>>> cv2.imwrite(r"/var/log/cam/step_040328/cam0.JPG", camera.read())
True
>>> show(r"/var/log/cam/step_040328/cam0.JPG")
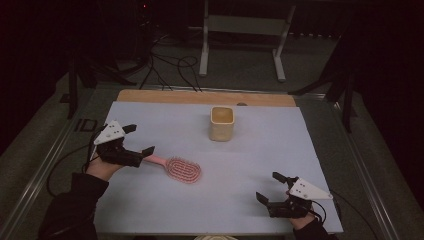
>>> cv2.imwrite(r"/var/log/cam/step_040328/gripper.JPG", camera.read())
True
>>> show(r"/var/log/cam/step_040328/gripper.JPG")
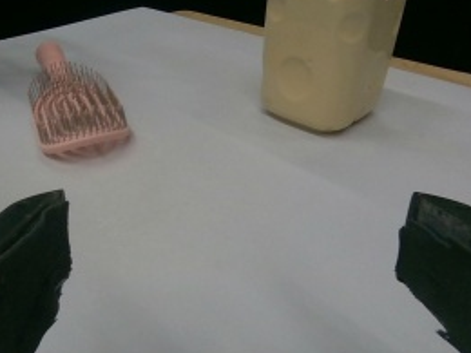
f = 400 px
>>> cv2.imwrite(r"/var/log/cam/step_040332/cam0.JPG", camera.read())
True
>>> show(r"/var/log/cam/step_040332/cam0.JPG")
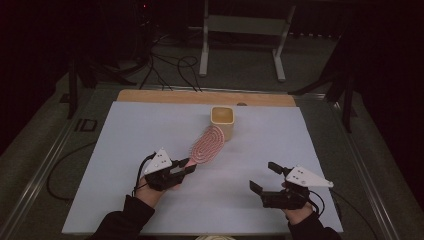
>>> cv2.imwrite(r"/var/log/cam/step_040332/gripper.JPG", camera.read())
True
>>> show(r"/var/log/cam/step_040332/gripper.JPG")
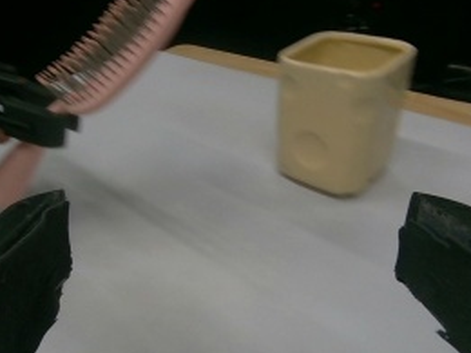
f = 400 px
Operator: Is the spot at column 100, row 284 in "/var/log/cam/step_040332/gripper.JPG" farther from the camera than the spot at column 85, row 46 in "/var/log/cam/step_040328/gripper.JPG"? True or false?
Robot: false
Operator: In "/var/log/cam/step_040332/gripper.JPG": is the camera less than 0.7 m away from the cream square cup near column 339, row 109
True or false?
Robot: true
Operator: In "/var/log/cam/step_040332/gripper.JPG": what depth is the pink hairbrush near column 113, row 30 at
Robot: roughly 0.233 m
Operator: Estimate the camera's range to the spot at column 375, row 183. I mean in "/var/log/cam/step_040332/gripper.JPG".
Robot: roughly 0.356 m
